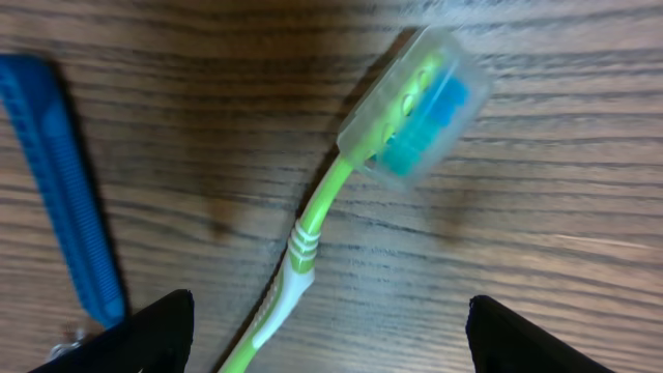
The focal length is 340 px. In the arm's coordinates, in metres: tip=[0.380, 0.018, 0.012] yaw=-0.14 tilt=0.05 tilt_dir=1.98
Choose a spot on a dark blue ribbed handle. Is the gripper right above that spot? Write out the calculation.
Dark blue ribbed handle: at (35, 105)
Where the gripper would land: (331, 264)
Error right in the picture ≈ -0.075 m
Error up in the picture ≈ 0.054 m
Picture right, in the arm's axes = (cos(yaw), sin(yaw)) = (cos(-0.14), sin(-0.14)) = (0.990, -0.140)
Picture up, in the arm's axes = (-sin(yaw), cos(yaw)) = (0.140, 0.990)
Move = error right * picture right + error up * picture up = -0.075 * (0.990, -0.140) + 0.054 * (0.140, 0.990) = (-0.067, 0.064) m
Target = tip + move = (0.380, 0.018) + (-0.067, 0.064) = (0.313, 0.082) m
Distance to move = sqrt((-0.067)^2 + 0.064^2) = 0.093 m
Lined up (within 0.02 m)? 0.093 >= 0.02, so no
